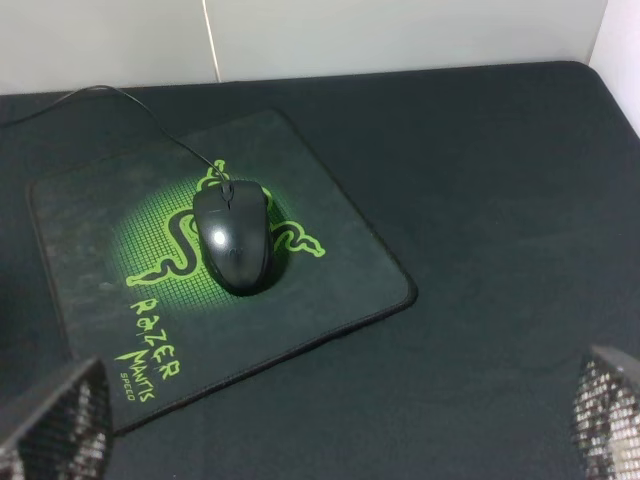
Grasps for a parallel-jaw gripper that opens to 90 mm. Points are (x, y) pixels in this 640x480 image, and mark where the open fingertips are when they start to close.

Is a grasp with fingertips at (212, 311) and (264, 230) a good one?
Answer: No

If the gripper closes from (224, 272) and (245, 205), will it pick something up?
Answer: No

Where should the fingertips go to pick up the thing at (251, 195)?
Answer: [[186, 245], [284, 228]]

